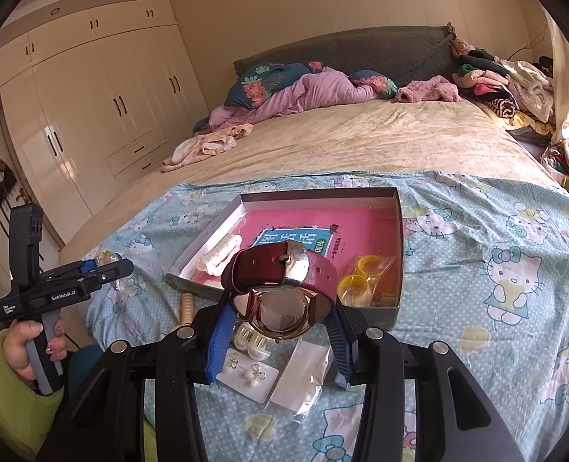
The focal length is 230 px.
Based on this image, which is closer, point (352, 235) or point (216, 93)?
point (352, 235)

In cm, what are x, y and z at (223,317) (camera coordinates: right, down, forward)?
(-2.4, 3.5, 8.5)

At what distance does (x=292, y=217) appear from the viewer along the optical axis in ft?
1.347

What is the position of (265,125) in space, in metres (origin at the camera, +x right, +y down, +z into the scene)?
(-0.113, -0.642, 1.303)

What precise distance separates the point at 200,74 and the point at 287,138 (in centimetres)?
247.3

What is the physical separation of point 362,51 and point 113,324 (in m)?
2.208

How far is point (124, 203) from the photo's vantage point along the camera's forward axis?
2.921ft

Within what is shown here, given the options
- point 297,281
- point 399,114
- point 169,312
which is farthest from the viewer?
point 399,114

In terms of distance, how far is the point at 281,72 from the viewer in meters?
1.330

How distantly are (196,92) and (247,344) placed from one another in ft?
10.391

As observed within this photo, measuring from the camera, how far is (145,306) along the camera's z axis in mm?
316

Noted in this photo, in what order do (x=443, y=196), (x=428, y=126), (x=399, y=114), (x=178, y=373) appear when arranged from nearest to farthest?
(x=178, y=373), (x=443, y=196), (x=428, y=126), (x=399, y=114)

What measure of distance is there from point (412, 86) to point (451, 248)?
1.339m

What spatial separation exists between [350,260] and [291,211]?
0.569 ft

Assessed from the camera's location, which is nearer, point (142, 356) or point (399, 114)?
point (142, 356)

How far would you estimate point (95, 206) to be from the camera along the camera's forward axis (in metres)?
1.621

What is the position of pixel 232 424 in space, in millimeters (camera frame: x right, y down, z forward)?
(-49, 190, 164)

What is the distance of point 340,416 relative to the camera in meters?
0.152

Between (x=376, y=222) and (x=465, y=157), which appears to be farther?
(x=465, y=157)

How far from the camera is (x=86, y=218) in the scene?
1555mm

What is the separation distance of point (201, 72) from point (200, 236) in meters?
2.982

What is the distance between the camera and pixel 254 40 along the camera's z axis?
184.5 centimetres

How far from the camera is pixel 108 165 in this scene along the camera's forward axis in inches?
66.09
